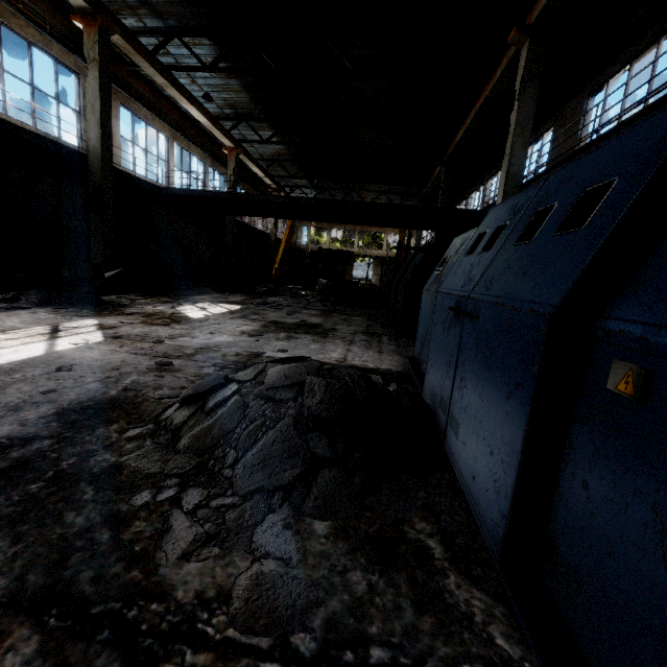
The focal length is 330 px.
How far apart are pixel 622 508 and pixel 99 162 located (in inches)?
536

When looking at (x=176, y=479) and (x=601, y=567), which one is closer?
(x=601, y=567)

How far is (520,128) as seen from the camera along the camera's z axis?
891 cm

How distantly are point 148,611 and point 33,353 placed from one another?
3.67m

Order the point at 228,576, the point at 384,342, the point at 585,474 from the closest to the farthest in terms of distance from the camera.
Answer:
the point at 585,474, the point at 228,576, the point at 384,342

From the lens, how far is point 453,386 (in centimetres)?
229

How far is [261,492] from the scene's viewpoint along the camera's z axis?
5.41 feet

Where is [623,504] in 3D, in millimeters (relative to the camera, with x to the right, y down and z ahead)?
(783, 462, 900)

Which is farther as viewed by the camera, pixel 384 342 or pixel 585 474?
pixel 384 342

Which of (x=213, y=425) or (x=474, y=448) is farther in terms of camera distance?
(x=213, y=425)

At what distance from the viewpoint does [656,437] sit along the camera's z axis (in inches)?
32.5

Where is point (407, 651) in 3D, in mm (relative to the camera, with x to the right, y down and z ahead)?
(229, 984, 1031)

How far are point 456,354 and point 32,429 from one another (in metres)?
2.77

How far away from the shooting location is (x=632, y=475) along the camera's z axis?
88cm

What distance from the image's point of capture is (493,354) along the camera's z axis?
1660 millimetres

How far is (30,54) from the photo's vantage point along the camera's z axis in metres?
10.9

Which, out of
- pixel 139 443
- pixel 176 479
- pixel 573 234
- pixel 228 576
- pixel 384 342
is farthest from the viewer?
pixel 384 342

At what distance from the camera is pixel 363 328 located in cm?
744

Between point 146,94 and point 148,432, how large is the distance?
20110 millimetres

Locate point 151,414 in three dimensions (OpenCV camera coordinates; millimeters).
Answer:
(-1264, 566, 2325)

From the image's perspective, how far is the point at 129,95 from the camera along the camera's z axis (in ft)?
49.2

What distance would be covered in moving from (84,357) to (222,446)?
105 inches

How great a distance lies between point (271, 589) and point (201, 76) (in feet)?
66.3
